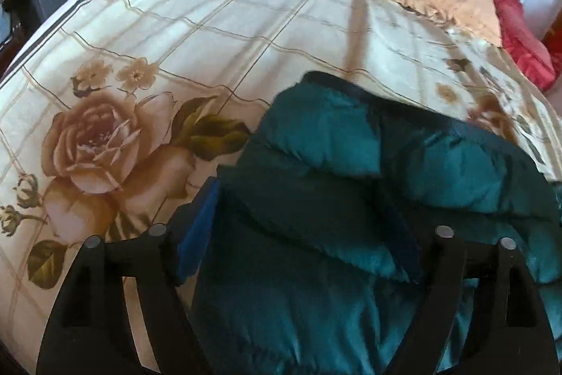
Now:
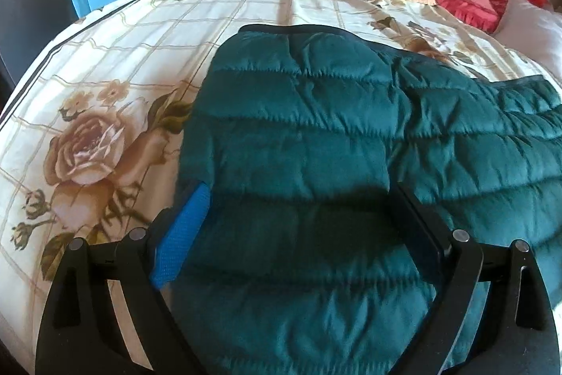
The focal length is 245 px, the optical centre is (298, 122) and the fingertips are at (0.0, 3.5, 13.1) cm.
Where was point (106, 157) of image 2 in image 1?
[113, 164]
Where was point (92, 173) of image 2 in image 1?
[95, 179]
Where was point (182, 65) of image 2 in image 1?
[227, 61]
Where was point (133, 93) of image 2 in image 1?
[160, 84]
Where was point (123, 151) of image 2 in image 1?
[135, 164]
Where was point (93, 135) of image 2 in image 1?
[103, 128]
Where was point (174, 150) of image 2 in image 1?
[200, 184]
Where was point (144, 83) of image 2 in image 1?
[176, 73]
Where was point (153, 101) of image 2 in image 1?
[183, 103]
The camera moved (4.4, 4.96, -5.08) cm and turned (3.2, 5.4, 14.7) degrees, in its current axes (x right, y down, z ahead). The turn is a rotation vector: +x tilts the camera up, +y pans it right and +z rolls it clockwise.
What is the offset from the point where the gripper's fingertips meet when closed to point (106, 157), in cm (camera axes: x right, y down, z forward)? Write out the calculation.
Match in image 1: (113, 164)
Lens distortion: too large to triangulate
Estimated depth ≈ 19.8 cm
Right of the camera ≈ -20.3 cm
Down from the camera ≈ 3.8 cm
From the fingertips = (right, down, depth) - fingertips = (-20.3, 3.8, 19.8) - (0.0, 3.5, 13.1) = (-20.3, 0.3, 6.7) cm
Between the fingers? no
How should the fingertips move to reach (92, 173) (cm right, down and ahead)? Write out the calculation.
Match in image 1: (95, 179)
Lens distortion: too large to triangulate
Estimated depth ≈ 18.3 cm
Right of the camera ≈ -21.4 cm
Down from the camera ≈ 5.3 cm
From the fingertips = (right, down, depth) - fingertips = (-21.4, 5.3, 18.3) - (0.0, 3.5, 13.1) = (-21.4, 1.8, 5.2) cm
Between the fingers? no
